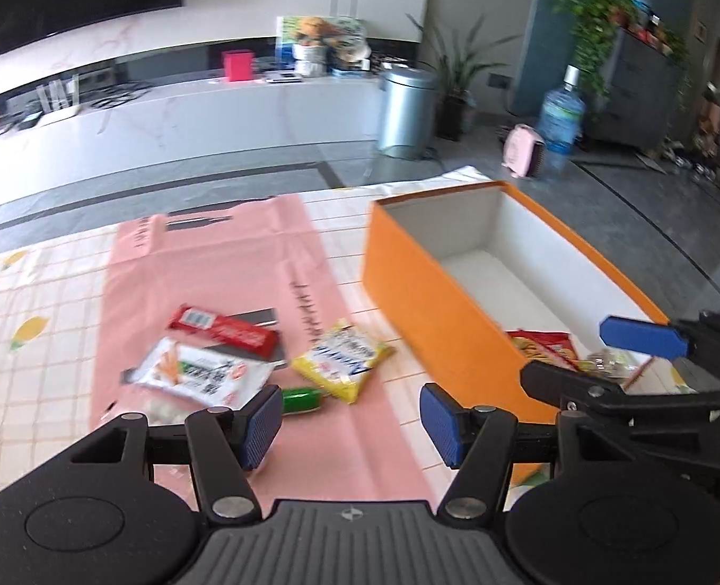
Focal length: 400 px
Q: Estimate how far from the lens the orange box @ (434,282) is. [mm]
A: Approx. 338mm.
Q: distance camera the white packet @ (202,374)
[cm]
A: Approx. 33.6cm.
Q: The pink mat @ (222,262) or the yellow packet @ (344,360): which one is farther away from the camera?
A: The pink mat.
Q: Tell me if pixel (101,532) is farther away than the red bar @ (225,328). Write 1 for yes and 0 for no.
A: 0
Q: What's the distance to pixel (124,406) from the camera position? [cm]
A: Approx. 31.3cm.
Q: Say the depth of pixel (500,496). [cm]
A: Approx. 6.5cm.
